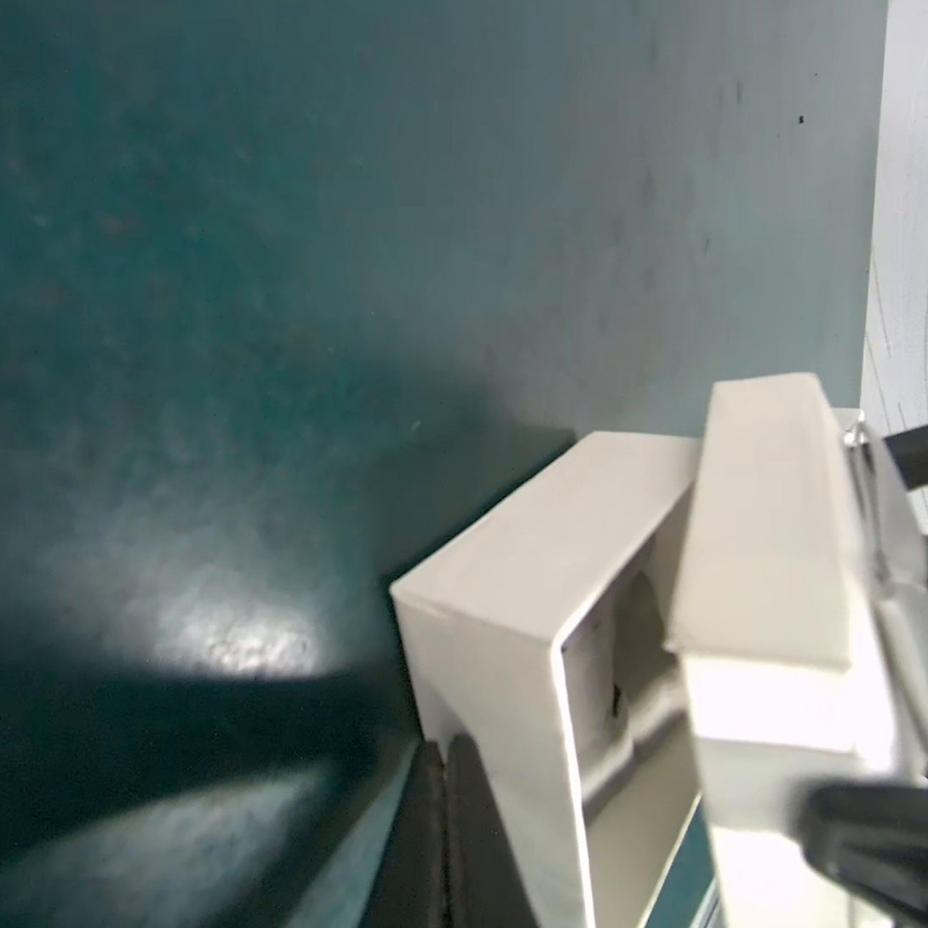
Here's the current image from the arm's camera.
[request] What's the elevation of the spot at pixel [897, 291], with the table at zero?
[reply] 1.7 centimetres
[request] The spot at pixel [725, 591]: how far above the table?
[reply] 4.5 centimetres
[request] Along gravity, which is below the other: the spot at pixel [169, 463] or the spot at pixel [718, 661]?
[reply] the spot at pixel [169, 463]
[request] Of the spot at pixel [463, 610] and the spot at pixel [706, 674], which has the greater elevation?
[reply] the spot at pixel [706, 674]
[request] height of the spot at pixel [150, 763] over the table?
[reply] 0.0 centimetres
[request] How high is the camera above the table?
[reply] 6.8 centimetres
